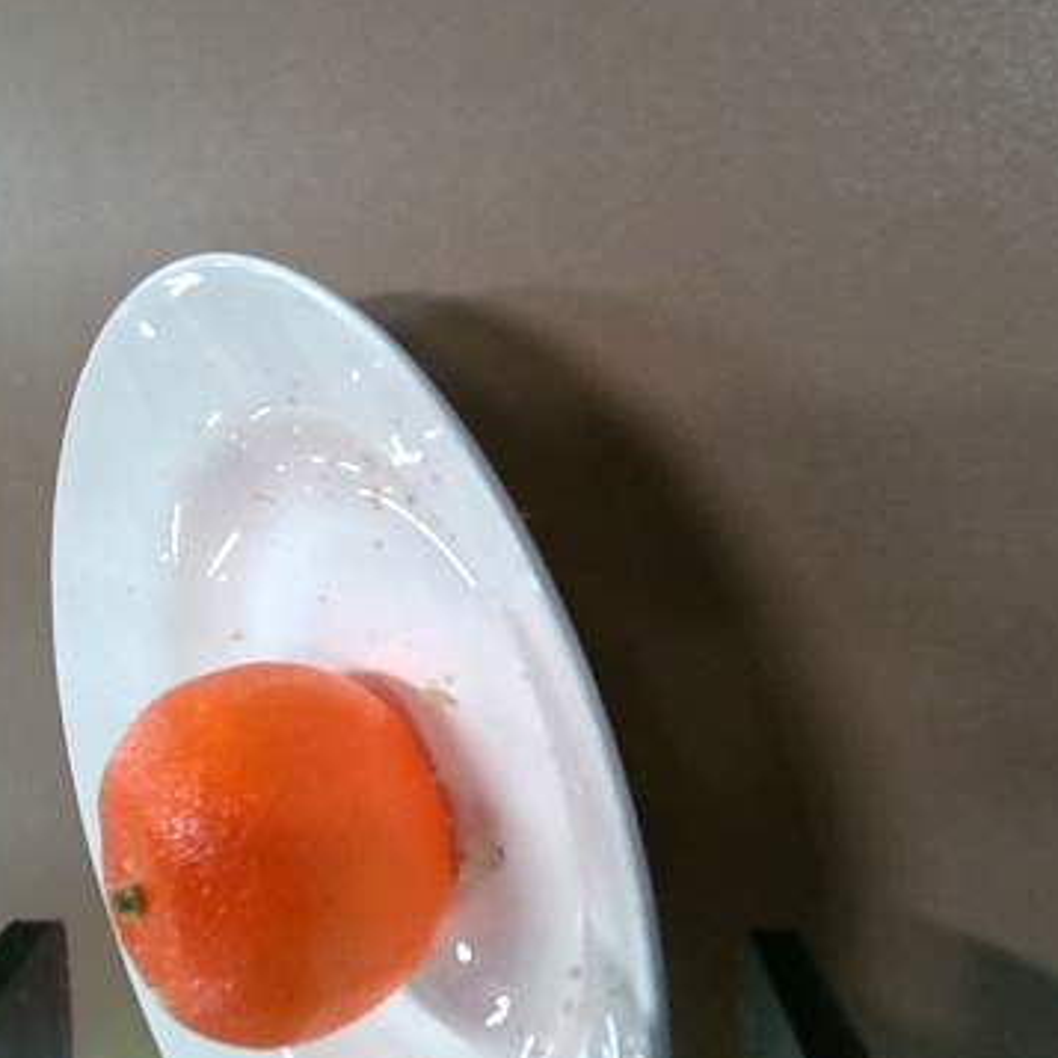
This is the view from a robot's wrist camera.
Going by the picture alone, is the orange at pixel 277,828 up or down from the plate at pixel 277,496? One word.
down

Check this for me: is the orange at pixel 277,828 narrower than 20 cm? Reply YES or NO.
YES

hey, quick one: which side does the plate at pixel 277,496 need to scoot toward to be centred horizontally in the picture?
right

